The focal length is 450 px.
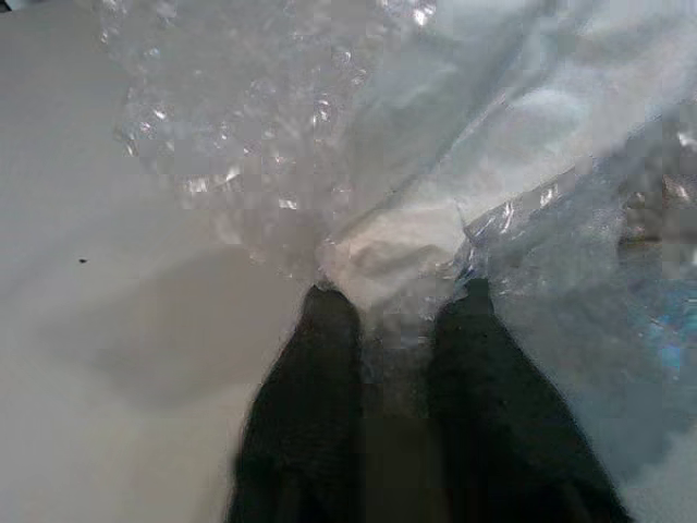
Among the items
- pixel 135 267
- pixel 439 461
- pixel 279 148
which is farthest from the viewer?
pixel 135 267

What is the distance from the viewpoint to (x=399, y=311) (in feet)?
0.269

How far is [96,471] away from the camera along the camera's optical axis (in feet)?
0.331

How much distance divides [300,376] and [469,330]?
0.030 metres

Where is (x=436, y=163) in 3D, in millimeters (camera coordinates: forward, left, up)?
(85, -16, 19)

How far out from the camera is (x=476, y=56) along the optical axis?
8.1 cm

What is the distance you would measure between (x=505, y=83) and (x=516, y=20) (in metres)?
0.011

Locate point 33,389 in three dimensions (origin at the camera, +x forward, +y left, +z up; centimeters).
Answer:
(12.3, 8.9, -3.5)

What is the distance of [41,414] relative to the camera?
0.380 feet

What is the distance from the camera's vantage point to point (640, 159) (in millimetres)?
86

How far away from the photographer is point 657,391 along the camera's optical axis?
0.273ft

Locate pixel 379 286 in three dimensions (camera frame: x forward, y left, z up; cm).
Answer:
(8.3, -0.5, -0.4)

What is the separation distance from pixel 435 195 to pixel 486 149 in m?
0.013

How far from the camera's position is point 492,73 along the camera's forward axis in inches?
3.24

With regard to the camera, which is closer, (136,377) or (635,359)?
(635,359)

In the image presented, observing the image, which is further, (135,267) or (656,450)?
(135,267)

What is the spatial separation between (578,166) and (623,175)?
0.011 metres

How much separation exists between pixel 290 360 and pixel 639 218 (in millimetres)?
78

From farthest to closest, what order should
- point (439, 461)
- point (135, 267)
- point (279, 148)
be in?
point (135, 267), point (279, 148), point (439, 461)

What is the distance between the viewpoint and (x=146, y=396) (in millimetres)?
111

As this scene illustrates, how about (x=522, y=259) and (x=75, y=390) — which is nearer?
(x=522, y=259)

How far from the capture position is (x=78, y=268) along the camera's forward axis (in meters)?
0.152

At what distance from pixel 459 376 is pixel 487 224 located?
33 millimetres
